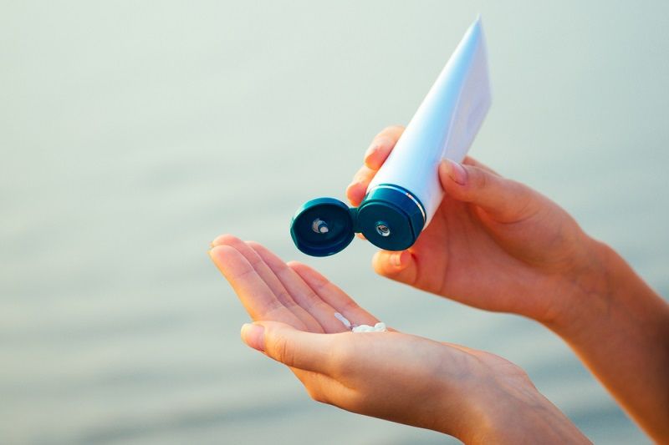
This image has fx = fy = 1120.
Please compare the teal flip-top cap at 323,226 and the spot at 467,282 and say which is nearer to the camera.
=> The teal flip-top cap at 323,226.
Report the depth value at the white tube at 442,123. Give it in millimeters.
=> Approximately 603 millimetres.
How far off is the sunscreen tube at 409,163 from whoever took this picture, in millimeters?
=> Approximately 579 millimetres.
